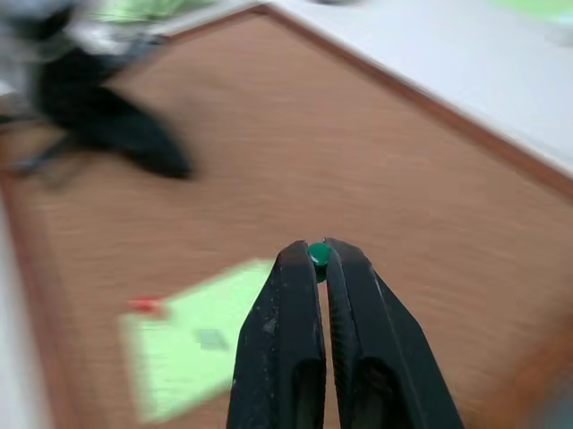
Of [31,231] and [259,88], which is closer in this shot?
[31,231]

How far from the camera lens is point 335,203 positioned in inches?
8.14

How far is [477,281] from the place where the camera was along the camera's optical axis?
17.7cm

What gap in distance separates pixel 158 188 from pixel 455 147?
0.637 ft

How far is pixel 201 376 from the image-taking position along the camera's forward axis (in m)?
0.15

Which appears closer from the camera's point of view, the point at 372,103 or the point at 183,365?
the point at 183,365

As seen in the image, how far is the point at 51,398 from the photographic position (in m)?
0.15

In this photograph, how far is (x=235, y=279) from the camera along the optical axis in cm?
18.1

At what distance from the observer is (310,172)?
0.726ft

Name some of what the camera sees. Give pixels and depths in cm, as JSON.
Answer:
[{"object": "green pushpin", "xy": [319, 256], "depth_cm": 9.1}]

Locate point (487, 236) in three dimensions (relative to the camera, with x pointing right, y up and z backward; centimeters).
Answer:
(11.2, -1.2, -19.2)

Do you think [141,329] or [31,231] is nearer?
[141,329]

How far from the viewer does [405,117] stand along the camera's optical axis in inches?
9.89

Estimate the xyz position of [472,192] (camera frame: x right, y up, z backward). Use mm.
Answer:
(113, 14, -210)

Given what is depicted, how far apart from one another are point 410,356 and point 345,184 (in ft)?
0.53

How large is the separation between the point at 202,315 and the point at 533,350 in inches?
5.96

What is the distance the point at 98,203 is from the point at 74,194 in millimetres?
20

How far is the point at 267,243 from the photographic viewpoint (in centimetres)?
19.2
